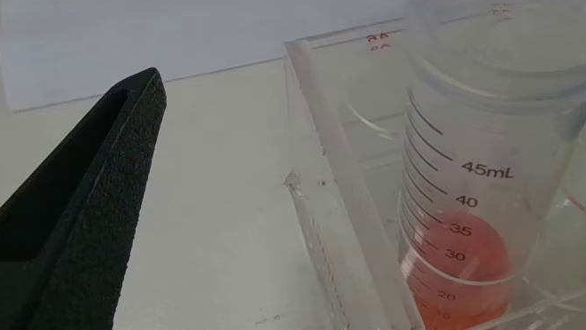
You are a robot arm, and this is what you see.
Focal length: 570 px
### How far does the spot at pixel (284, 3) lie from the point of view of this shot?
Approximately 25.8 cm

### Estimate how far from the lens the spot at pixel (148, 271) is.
Approximately 19.5 cm

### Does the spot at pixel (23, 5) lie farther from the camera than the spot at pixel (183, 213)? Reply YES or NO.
YES

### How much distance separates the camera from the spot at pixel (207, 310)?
Approximately 18.8 cm

